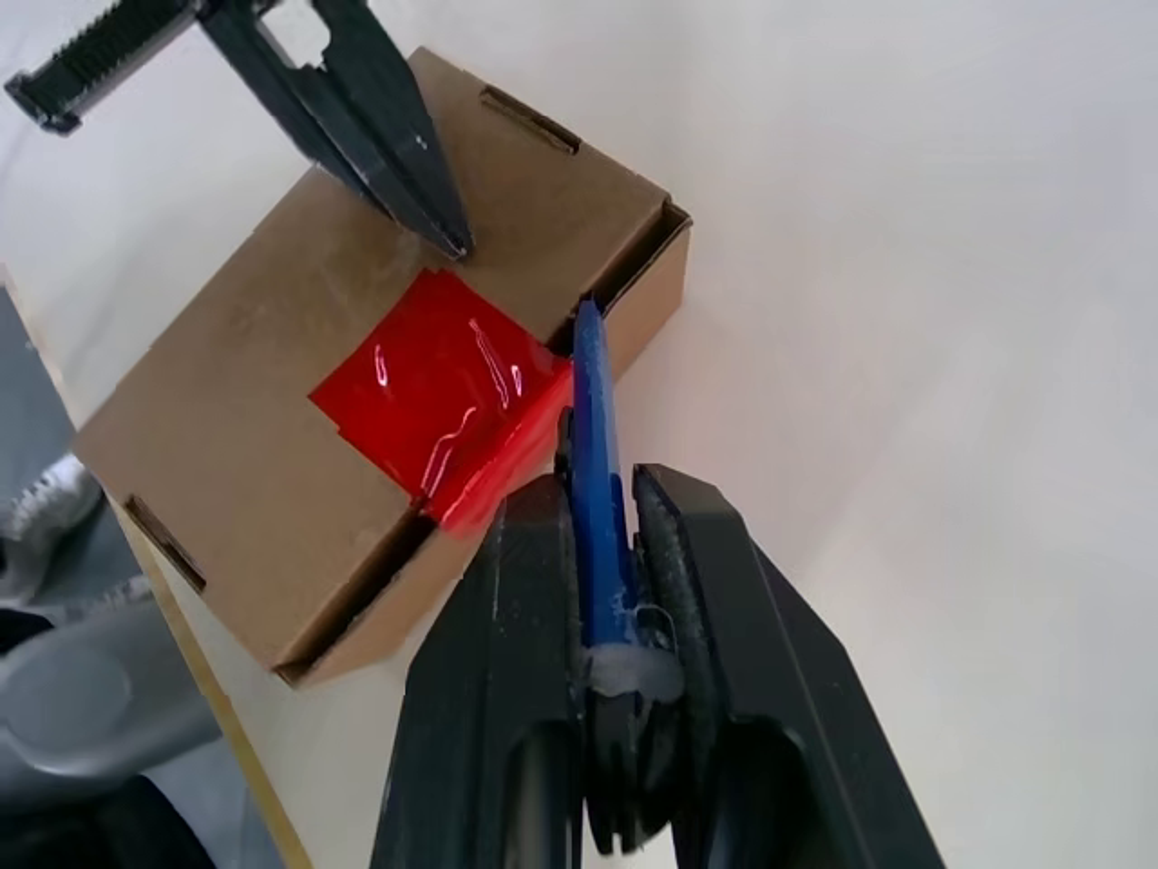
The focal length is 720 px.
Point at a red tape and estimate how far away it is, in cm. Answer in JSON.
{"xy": [453, 399], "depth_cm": 15.8}
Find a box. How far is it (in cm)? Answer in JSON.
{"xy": [308, 551], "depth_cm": 15.6}
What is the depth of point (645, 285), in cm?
16.9
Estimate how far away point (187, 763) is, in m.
0.383
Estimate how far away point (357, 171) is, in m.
0.155
